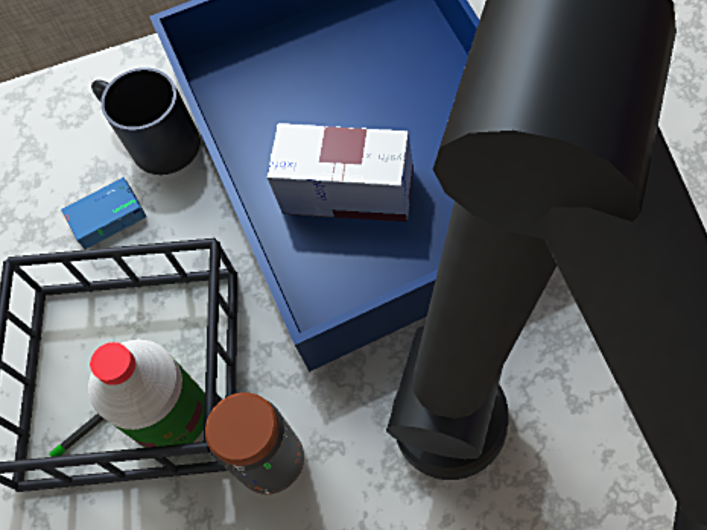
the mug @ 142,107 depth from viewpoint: 101cm.
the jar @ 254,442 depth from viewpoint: 76cm.
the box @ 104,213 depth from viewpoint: 97cm.
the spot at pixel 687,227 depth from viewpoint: 35cm.
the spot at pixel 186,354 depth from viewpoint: 92cm.
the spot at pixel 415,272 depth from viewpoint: 92cm.
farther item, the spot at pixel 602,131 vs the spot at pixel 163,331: The spot at pixel 163,331.
